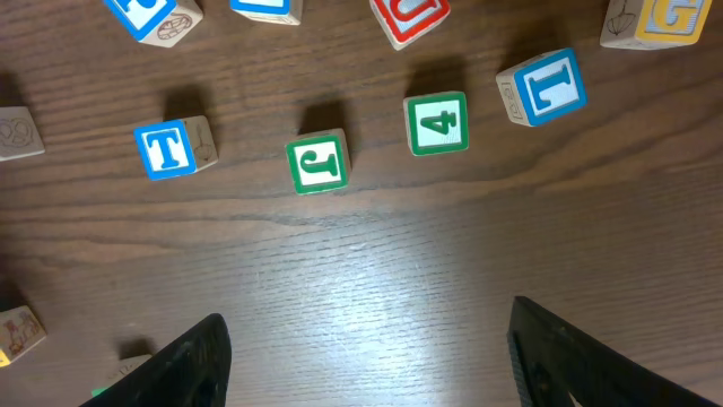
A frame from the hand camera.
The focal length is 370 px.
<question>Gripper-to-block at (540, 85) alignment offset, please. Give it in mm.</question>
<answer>90 millimeters right / 49 millimeters up</answer>
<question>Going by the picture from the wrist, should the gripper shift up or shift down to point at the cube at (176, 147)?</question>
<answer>up</answer>
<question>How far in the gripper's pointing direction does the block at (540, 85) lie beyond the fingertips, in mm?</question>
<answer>approx. 119 millimeters</answer>
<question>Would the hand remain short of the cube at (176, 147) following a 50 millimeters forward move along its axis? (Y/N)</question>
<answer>Y</answer>
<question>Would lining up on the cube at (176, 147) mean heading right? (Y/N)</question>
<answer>N</answer>
